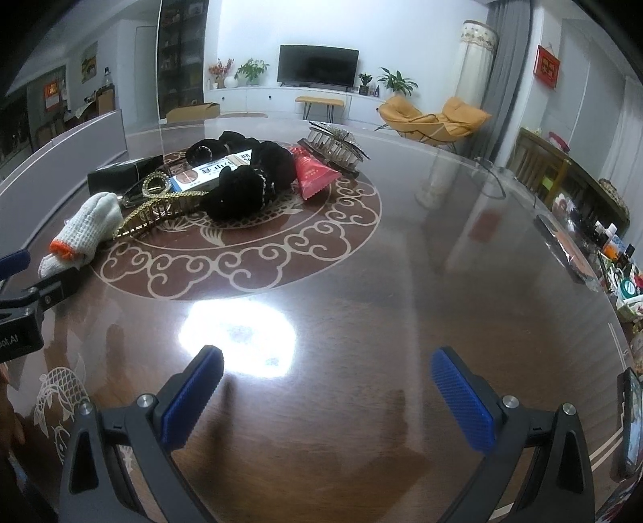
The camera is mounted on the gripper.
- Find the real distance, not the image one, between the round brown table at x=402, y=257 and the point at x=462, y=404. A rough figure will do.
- 14 cm.
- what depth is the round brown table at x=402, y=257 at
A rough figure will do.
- 20 cm.
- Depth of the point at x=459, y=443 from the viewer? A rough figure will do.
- 10 cm.
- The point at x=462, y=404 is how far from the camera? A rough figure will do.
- 7 cm.
